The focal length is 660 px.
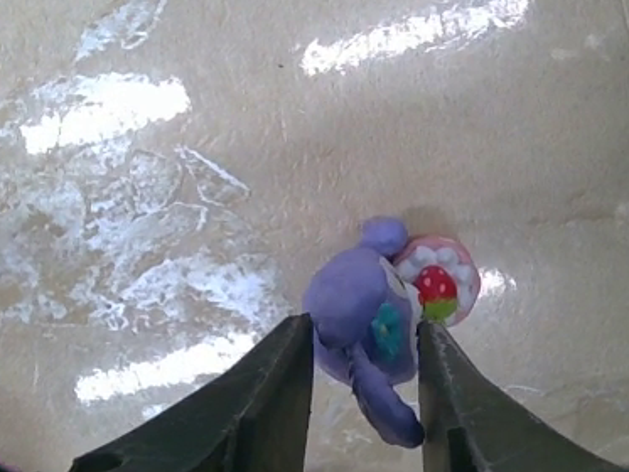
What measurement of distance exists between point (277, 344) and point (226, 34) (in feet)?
0.356

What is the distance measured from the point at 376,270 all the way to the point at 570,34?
0.320 feet

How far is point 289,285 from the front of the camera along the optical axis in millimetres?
212

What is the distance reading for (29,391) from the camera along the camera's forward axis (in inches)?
8.87

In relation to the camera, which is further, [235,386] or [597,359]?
[597,359]

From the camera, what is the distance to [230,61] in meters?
0.200

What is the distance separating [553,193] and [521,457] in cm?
14.1

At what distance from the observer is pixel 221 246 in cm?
21.1

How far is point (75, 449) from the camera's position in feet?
0.749

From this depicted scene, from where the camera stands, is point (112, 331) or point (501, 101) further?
point (112, 331)

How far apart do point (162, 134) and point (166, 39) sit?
0.091 ft

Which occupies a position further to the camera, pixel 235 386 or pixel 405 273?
pixel 405 273

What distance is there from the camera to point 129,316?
0.218m

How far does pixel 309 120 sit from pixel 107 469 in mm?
142

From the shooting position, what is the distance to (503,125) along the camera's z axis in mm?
197

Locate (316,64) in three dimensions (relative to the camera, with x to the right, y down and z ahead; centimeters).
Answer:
(0.1, -5.1, 19.8)

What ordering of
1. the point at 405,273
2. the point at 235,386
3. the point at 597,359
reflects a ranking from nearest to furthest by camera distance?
the point at 235,386 → the point at 405,273 → the point at 597,359

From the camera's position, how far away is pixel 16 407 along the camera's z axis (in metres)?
0.227

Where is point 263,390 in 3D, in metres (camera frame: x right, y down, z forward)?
(-0.008, 0.024, 0.103)

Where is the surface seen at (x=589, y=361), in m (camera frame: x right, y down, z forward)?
(0.091, 0.042, 0.209)

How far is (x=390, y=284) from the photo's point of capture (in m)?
0.160

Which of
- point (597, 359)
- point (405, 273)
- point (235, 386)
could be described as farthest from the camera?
point (597, 359)

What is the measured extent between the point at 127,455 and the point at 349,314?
79mm
